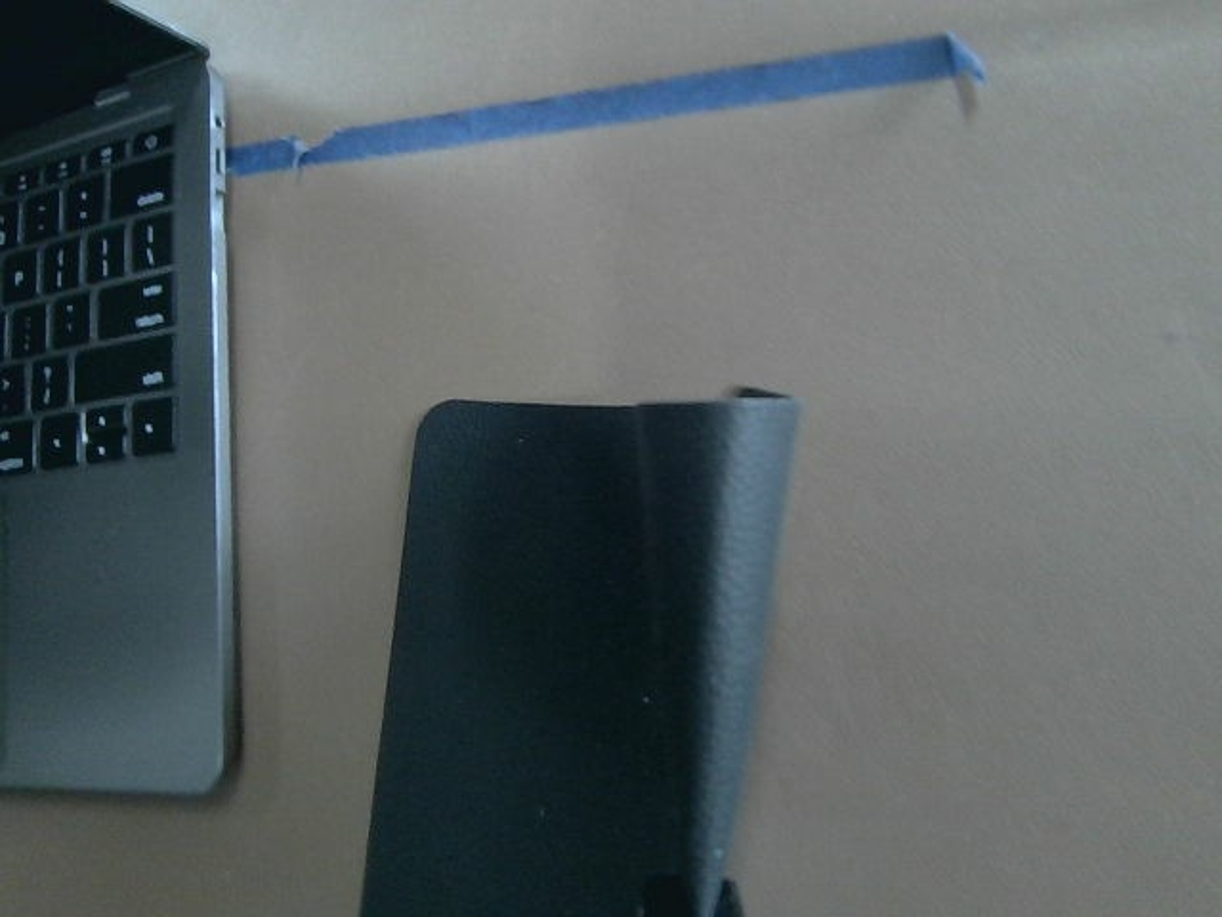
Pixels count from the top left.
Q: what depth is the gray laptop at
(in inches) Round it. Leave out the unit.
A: 10
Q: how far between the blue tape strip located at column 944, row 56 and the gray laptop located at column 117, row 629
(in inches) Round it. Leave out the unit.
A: 10
